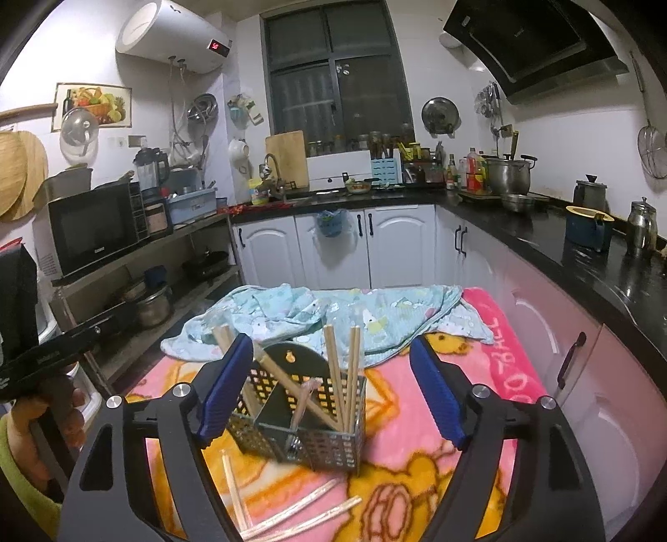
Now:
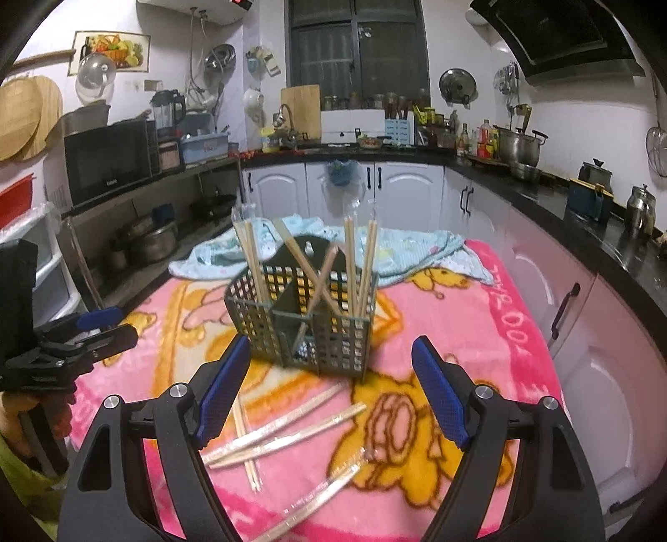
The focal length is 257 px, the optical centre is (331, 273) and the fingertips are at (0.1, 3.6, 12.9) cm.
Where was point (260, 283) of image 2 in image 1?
[245, 387]
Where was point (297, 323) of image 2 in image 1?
[286, 433]
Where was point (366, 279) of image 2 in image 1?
[352, 386]
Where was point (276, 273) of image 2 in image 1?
[261, 376]
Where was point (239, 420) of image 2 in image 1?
[239, 512]
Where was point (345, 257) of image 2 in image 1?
[329, 365]
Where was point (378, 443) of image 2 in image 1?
[374, 532]
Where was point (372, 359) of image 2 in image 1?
[366, 451]
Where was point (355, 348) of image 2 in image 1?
[345, 453]
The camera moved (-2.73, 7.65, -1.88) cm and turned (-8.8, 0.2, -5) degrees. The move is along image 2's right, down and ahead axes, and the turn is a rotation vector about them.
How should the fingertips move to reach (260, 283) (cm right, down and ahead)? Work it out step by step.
In image 1: (245, 387)
Lens distortion: too large to triangulate
Estimated depth ≈ 32.8 cm
Right of the camera ≈ -9.3 cm
Down from the camera ≈ 1.3 cm
From the fingertips = (right, down, depth) - fingertips = (-9.3, 1.3, 32.8) - (0.1, 3.6, 12.9) = (-9.4, -2.3, 19.9) cm
If I closed now, would that point be between the fingertips? no
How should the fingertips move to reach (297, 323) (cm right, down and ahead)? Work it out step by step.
In image 1: (286, 433)
Lens distortion: too large to triangulate
Estimated depth ≈ 28.5 cm
Right of the camera ≈ -3.8 cm
Down from the camera ≈ 5.7 cm
From the fingertips = (right, down, depth) - fingertips = (-3.8, 5.7, 28.5) - (0.1, 3.6, 12.9) = (-3.9, 2.1, 15.6) cm
If I closed now, would that point be between the fingertips? no
